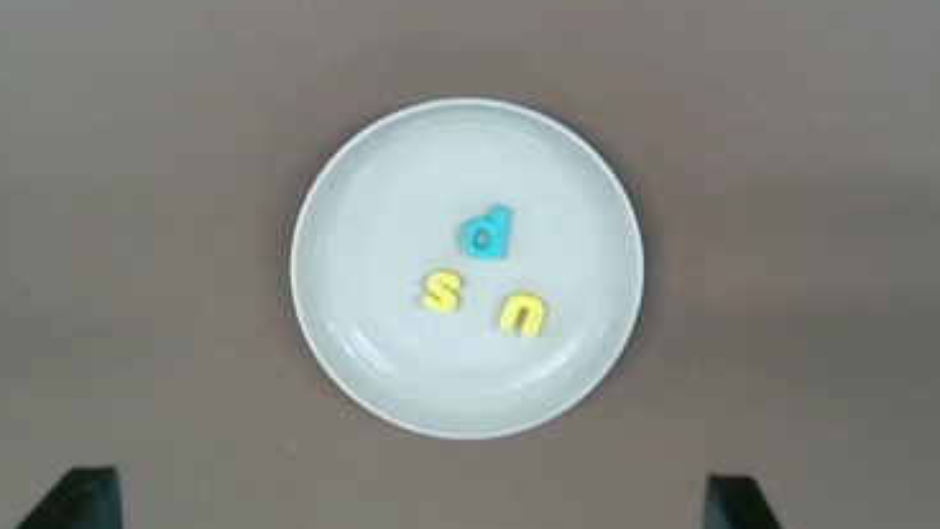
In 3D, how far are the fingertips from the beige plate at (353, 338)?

42.3cm

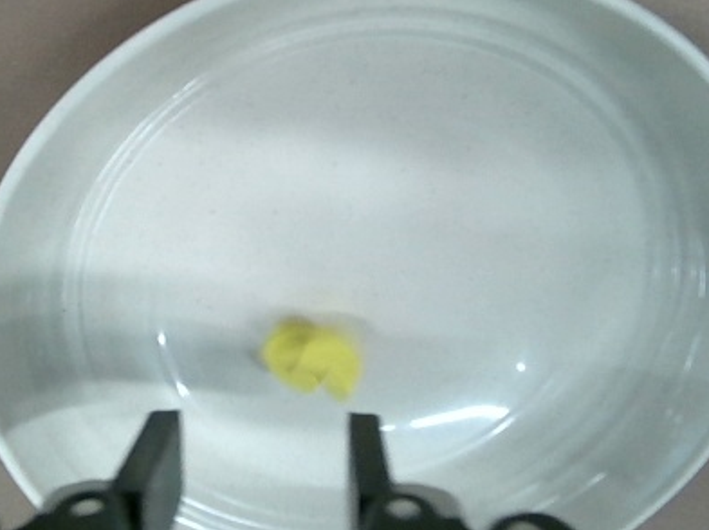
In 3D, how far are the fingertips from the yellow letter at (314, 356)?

3.0cm

